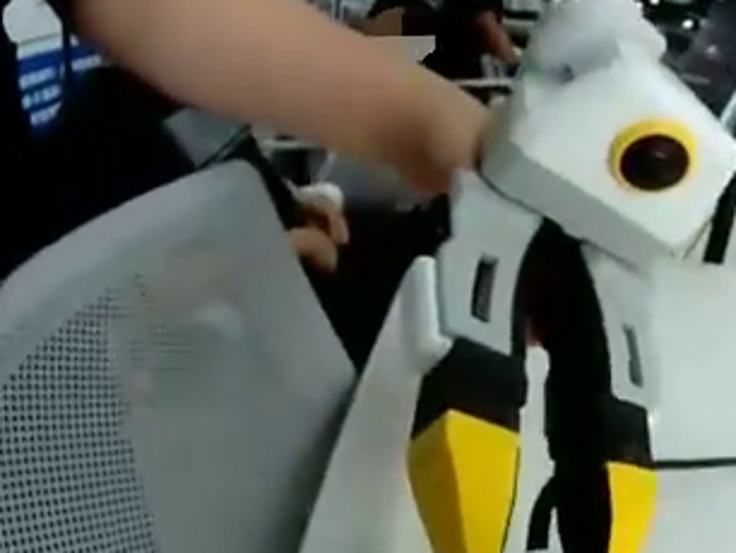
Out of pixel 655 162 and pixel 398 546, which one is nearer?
pixel 655 162

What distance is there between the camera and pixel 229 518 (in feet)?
0.732

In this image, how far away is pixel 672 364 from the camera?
0.342 m

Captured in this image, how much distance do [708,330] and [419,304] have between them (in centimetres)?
38.0

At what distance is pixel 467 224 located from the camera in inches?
6.24

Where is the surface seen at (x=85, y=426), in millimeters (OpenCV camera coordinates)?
(-124, 53, 186)

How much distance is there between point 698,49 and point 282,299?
0.747m

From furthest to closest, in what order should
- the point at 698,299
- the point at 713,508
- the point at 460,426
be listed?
the point at 698,299 > the point at 713,508 > the point at 460,426

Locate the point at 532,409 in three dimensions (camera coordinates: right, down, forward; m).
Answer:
(0.106, 0.087, 0.310)

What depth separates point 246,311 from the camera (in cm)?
28.6

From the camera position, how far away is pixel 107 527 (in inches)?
6.76

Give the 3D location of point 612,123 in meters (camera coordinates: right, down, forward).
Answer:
(0.070, -0.050, 0.138)

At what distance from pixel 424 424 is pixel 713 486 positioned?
0.744ft

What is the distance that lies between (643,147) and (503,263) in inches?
2.28

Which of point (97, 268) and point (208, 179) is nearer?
point (97, 268)

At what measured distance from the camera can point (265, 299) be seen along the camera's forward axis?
0.991 ft

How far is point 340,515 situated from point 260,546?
0.046 m

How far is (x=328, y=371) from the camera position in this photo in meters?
0.335

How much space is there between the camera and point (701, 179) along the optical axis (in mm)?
139

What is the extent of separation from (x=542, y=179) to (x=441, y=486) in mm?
100

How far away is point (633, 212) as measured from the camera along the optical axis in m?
0.153

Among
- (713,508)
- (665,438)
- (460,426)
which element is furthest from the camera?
(665,438)

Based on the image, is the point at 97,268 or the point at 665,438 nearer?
the point at 97,268
